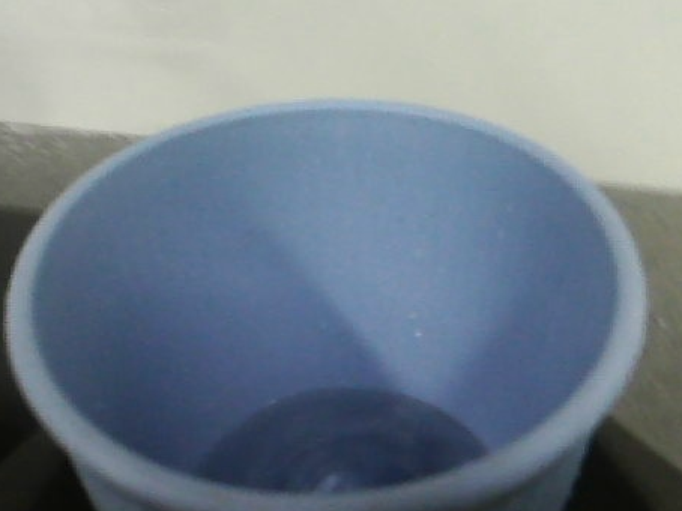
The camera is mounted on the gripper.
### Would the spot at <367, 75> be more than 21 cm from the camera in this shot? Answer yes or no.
Yes

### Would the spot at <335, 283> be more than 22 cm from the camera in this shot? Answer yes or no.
No

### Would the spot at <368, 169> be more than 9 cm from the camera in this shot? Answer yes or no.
Yes

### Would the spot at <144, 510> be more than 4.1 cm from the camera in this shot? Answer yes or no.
Yes

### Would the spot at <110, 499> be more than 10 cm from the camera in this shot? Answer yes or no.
No

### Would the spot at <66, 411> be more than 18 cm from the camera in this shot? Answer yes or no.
No

